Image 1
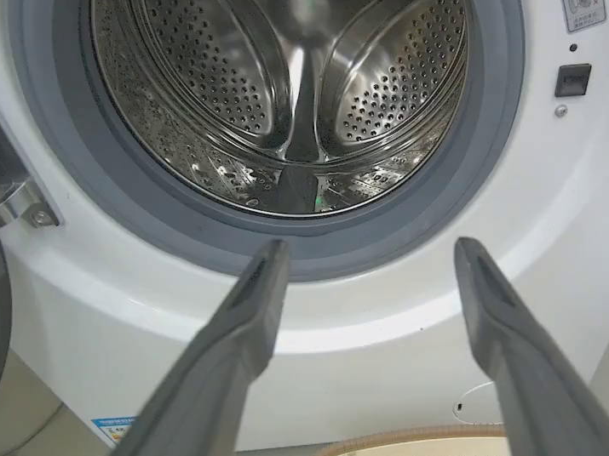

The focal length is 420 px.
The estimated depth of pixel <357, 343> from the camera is 0.424 m.
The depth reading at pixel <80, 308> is 0.410 m.
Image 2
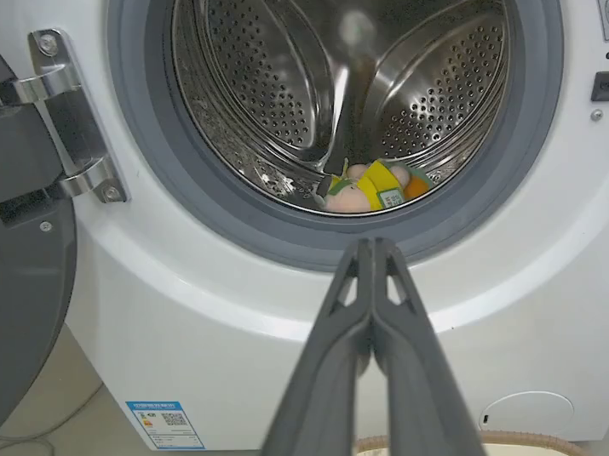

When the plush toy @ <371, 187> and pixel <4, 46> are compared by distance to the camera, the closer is pixel <4, 46>.
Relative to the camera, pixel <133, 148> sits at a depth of 0.379 m.
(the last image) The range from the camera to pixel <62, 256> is 0.363 m.
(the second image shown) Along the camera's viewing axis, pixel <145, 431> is 0.587 m out.
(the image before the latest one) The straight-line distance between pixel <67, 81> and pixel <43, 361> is 0.296 m.
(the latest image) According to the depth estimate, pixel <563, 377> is 0.421 m from the camera.
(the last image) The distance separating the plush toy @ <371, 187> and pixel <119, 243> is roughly 0.288 m.
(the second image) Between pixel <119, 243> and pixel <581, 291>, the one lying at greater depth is pixel <119, 243>.
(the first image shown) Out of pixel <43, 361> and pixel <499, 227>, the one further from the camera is pixel <43, 361>.
